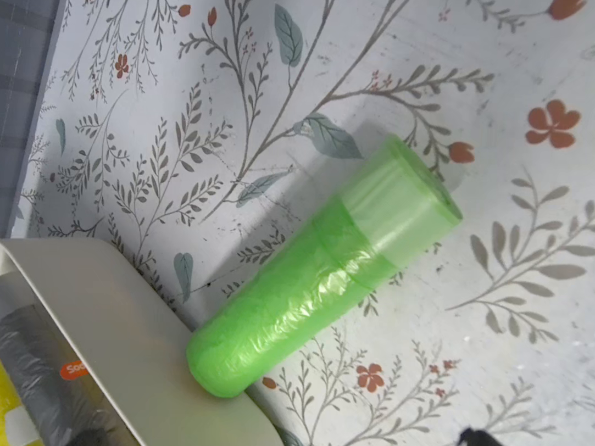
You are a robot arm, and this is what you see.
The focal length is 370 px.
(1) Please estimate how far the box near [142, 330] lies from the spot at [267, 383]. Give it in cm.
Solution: approximately 7.9 centimeters
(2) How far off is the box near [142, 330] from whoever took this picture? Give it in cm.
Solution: approximately 20.9 centimeters
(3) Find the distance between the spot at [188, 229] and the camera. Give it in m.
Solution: approximately 0.241 meters
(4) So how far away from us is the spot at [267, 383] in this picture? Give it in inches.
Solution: approximately 8.5 inches
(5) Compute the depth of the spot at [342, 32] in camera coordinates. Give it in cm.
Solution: approximately 18.2 centimeters
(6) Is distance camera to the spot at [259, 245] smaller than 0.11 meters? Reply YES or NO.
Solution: NO
